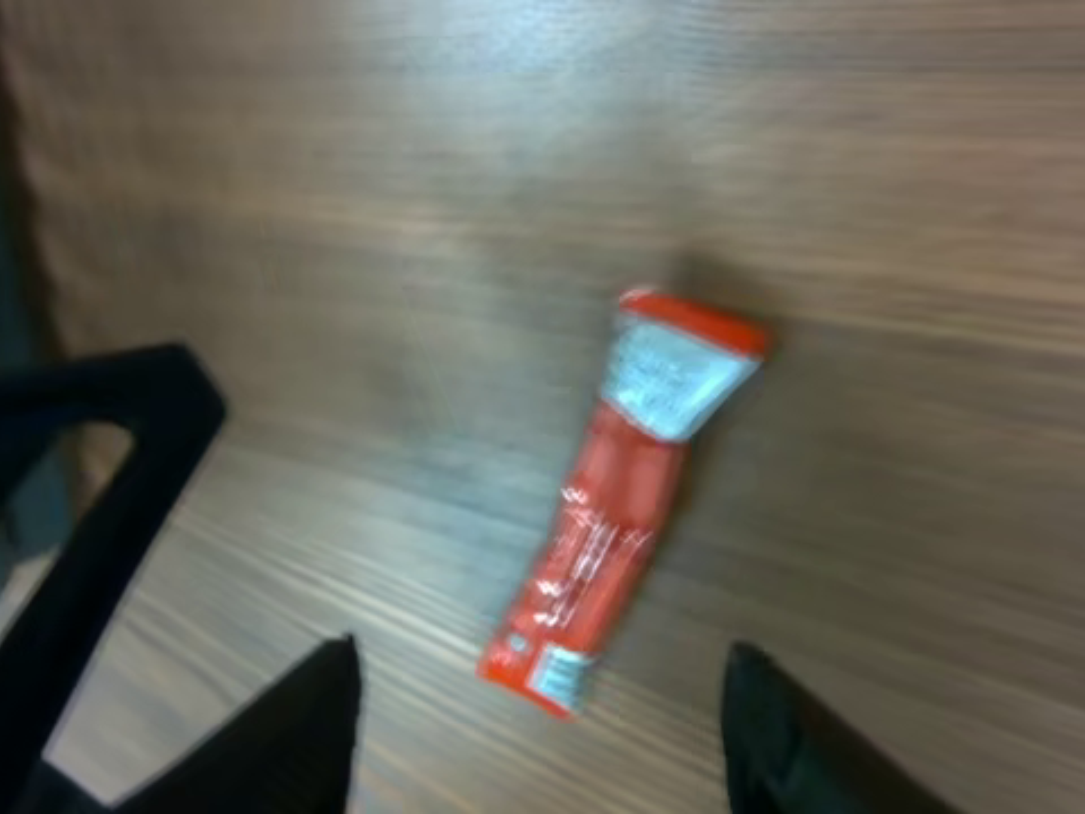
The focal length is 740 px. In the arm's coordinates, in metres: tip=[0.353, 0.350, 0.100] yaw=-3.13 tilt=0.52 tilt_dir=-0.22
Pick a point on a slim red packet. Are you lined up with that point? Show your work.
Slim red packet: at (690, 349)
Going straight down, the gripper lands at: (752, 426)
Offset right in the image: about -0.013 m
Offset up in the image: about 0.021 m
Image right, in the arm's axes = (cos(yaw), sin(yaw)) = (cos(-3.13), sin(-3.13)) = (-1.000, -0.012)
Image up, in the arm's axes = (-sin(yaw), cos(yaw)) = (0.012, -1.000)
Move = offset right * image right + offset up * image up = -0.013 * (-1.000, -0.012) + 0.021 * (0.012, -1.000) = (0.013, -0.021) m
Target = tip + move = (0.353, 0.350) + (0.013, -0.021) = (0.366, 0.329) m
Length of the move = sqrt(0.013^2 + (-0.021)^2) = 0.025 m
Lined up (within 0.02 m)? 0.025 >= 0.02, so no
